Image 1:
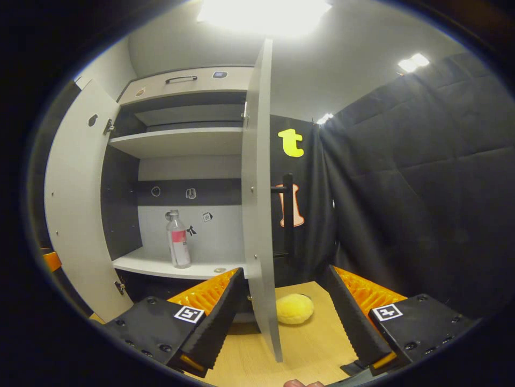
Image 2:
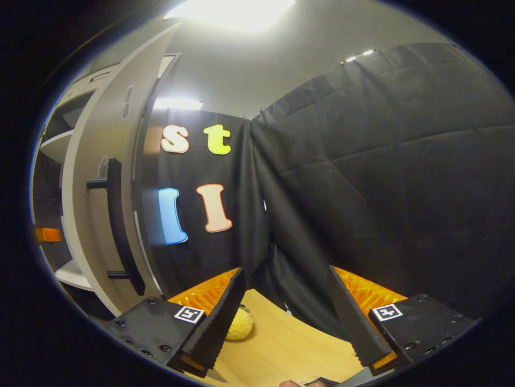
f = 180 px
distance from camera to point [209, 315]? The distance from the camera to point [209, 315] is 2.8 in.
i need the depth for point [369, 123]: Relative to the camera, point [369, 123] sits at a depth of 19.9 in.
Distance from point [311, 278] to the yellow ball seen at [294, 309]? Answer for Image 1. distance from the yellow ball seen at [294, 309] to point [311, 278] is roughly 24.6 in
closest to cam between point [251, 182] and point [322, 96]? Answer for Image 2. Checking point [251, 182] against point [322, 96], the one with less depth is point [322, 96].
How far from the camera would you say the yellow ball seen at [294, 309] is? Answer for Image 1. In camera coordinates, the yellow ball seen at [294, 309] has a depth of 19.0 in.
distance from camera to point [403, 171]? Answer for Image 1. The camera sees point [403, 171] at a depth of 22.3 in.
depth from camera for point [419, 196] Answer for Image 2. The camera depth at point [419, 196] is 14.5 in.
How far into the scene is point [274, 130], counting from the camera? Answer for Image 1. The z-distance from the camera to point [274, 130] is 47.6 in.
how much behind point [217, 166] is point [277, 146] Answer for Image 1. The depth of point [277, 146] exceeds that of point [217, 166] by 14.4 in.
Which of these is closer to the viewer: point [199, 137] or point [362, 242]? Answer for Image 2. Of point [199, 137] and point [362, 242], the camera is closer to point [362, 242].
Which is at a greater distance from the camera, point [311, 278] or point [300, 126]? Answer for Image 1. Of point [311, 278] and point [300, 126], the more remote from the camera is point [300, 126].
